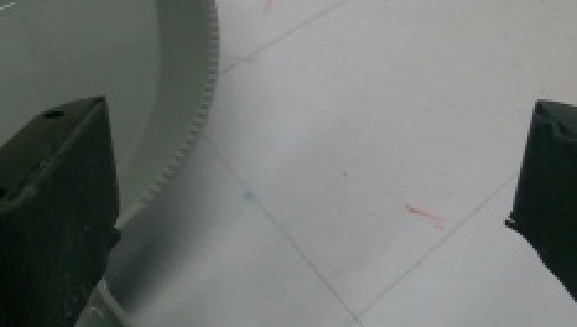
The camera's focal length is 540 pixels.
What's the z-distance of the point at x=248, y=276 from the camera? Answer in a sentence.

Measured from the camera, the point at x=248, y=276 is 6.3 inches away.

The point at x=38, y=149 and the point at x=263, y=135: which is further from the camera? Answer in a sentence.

Out of the point at x=38, y=149 and the point at x=263, y=135, the one further from the camera is the point at x=263, y=135.

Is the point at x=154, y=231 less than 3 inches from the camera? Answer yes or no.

no

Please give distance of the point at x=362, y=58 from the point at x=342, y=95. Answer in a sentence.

distance from the point at x=362, y=58 to the point at x=342, y=95 is roughly 0.7 inches

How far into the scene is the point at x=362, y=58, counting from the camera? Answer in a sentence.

The point at x=362, y=58 sits 7.9 inches from the camera.

